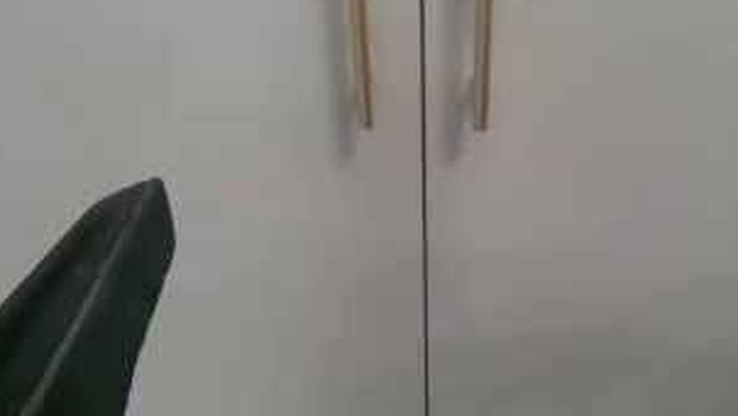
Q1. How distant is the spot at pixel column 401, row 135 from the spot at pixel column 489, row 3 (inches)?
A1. about 4.7in

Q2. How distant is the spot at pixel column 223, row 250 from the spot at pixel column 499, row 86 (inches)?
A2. about 9.5in

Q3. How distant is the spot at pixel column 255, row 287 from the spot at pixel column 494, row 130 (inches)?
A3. about 9.0in

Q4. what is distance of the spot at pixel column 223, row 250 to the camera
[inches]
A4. about 23.7in

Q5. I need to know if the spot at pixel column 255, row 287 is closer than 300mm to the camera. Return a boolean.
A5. false

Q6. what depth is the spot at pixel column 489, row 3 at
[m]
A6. about 0.435m

